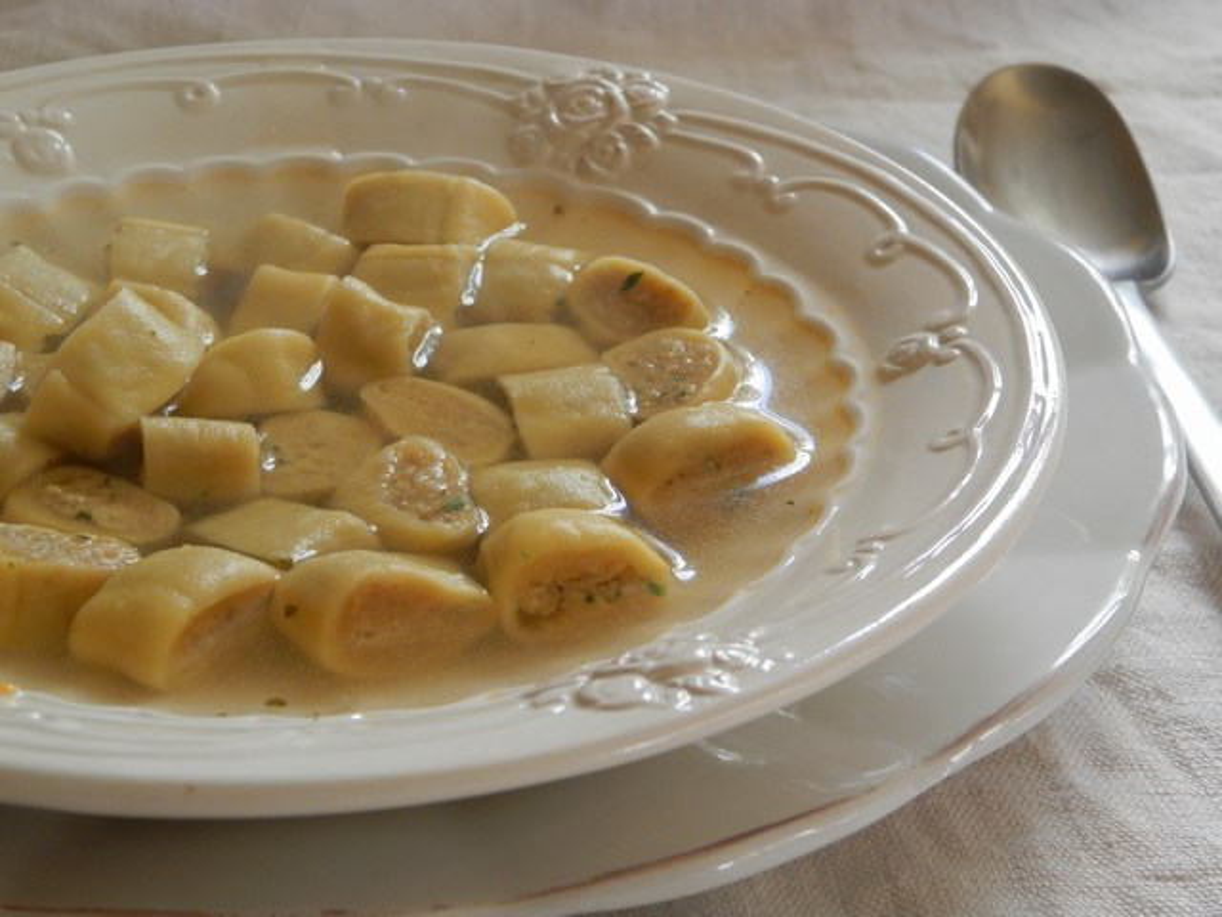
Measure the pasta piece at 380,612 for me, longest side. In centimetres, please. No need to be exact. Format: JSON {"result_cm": 3}
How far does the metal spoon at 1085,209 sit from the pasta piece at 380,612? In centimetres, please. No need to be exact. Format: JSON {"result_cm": 19}
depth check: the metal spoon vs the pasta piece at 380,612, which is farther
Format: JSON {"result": "metal spoon"}
